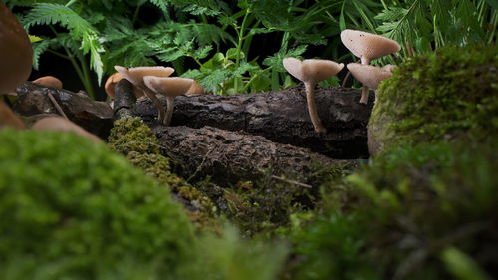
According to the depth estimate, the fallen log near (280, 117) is eleven inches from the camera.
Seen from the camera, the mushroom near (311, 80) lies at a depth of ten inches.
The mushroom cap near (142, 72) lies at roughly eleven inches from the camera.
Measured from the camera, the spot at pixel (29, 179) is five inches away.
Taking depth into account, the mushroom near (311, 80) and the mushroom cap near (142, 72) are four inches apart.
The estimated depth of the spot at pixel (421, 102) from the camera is eight inches.
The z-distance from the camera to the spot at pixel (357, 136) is eleven inches.
